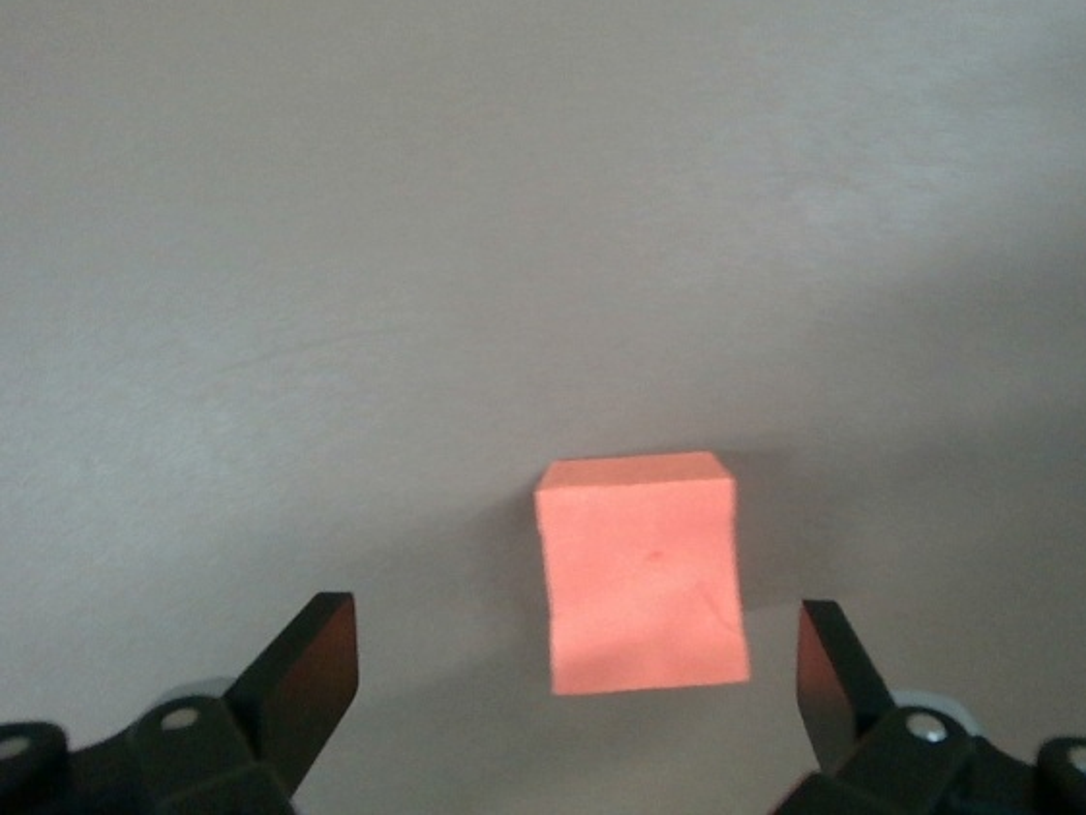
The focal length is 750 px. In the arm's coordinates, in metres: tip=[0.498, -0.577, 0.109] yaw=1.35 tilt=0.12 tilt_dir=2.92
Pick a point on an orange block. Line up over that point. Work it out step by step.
Orange block: pixel (639, 529)
Spot straight below the gripper: (591, 576)
Offset right in the picture ≈ 0.014 m
Offset up in the picture ≈ 0.014 m
Picture right, in the arm's axes = (cos(yaw), sin(yaw)) = (cos(1.35), sin(1.35)) = (0.219, 0.976)
Picture up, in the arm's axes = (-sin(yaw), cos(yaw)) = (-0.976, 0.219)
Move = offset right × picture right + offset up × picture up = 0.014 × (0.219, 0.976) + 0.014 × (-0.976, 0.219) = (-0.011, 0.017) m
Target = tip + move = (0.498, -0.577) + (-0.011, 0.017) = (0.487, -0.560) m
Length of the move = √((-0.011)² + 0.017²) = 0.02025 m
Lined up to begin with (within 0.02 m)? 0.02025 ≥ 0.02, so no
